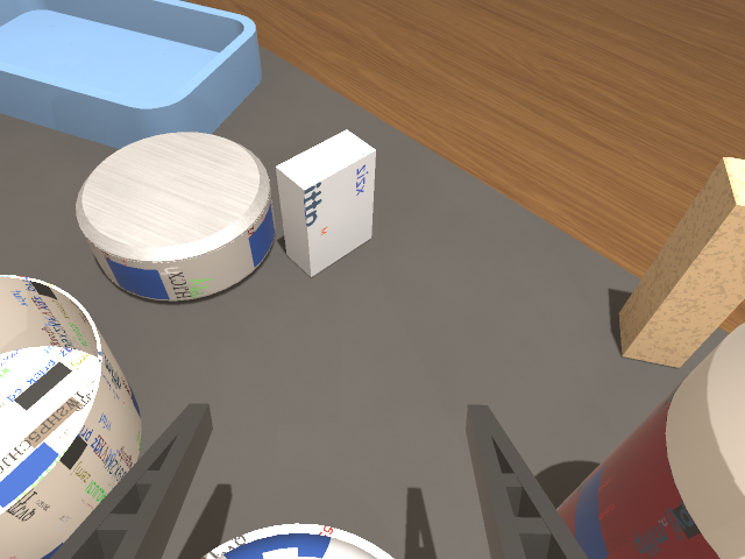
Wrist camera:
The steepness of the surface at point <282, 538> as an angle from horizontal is 76°.
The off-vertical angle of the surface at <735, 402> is 25°.
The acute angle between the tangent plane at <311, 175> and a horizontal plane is 1°.
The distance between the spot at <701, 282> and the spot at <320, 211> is 6in.
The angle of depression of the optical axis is 51°.
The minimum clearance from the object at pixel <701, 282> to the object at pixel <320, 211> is 5in.
